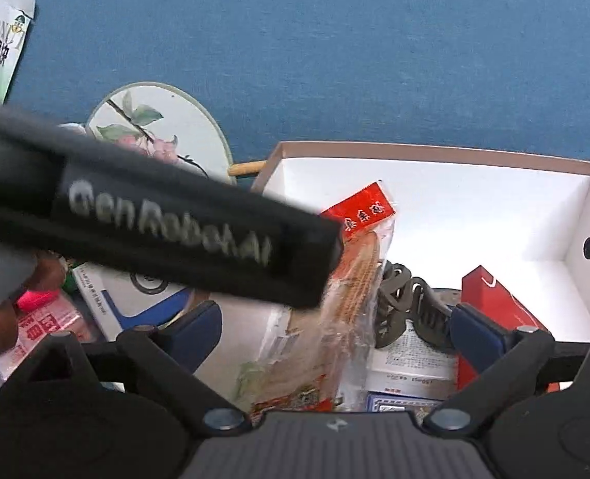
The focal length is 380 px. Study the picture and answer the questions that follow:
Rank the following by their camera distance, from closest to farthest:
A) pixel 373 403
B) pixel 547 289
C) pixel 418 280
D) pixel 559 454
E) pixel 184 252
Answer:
pixel 559 454, pixel 184 252, pixel 373 403, pixel 418 280, pixel 547 289

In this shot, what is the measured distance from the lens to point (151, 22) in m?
0.330

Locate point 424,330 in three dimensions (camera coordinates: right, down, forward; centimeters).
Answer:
(8.5, 6.2, 24.0)

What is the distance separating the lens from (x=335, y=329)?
22.2cm

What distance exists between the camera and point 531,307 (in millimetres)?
292

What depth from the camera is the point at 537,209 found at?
11.82 inches

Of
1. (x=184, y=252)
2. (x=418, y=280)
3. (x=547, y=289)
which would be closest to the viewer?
(x=184, y=252)

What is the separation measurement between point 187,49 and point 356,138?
18.8cm

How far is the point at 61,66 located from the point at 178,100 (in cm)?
18.1

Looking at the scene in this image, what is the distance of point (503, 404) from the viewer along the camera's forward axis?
2.33 inches

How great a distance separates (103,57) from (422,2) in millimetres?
332

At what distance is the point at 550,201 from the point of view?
0.292m

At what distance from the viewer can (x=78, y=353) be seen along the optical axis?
77mm

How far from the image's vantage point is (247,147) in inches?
13.76

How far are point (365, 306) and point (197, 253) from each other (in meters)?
0.175

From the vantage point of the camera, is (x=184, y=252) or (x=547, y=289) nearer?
(x=184, y=252)

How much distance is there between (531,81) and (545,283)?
0.195 metres

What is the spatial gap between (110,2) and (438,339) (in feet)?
1.489

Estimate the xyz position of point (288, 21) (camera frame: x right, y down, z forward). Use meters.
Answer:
(-0.011, -0.198, 0.312)

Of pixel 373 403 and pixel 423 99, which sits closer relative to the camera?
pixel 373 403

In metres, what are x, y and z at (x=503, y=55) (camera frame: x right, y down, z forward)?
(0.188, -0.169, 0.285)

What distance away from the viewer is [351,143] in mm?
306
